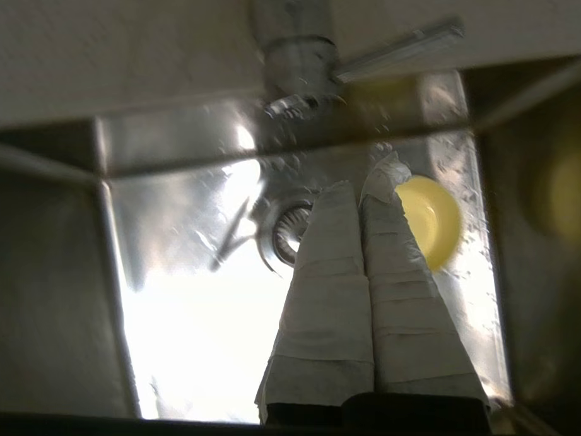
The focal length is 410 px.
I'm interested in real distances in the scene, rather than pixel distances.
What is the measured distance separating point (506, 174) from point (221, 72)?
357 millimetres

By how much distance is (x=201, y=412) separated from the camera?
0.519 m

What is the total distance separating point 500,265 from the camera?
50.7 centimetres

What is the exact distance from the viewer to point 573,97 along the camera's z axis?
13.41 inches

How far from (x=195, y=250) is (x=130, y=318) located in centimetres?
11.8

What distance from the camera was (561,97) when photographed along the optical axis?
0.354 m

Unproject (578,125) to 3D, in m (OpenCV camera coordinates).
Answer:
(0.255, -0.081, 0.343)

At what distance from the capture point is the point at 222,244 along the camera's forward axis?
520mm

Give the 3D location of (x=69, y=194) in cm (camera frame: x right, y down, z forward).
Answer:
(-23.7, -2.6, 45.1)

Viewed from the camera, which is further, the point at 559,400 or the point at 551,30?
the point at 559,400

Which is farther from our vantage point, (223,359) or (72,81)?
(223,359)

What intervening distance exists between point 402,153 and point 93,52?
358mm

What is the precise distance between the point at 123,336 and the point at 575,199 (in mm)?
525

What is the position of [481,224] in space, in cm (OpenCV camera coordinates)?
(24.7, 0.8, 51.2)

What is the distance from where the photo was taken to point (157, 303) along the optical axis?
522mm

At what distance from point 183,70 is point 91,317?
1.036 feet

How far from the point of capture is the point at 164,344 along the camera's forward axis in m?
0.522

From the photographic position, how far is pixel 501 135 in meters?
0.466

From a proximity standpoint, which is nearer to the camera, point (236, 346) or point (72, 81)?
point (72, 81)

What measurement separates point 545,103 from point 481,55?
13.6 cm

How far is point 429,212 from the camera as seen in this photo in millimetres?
492
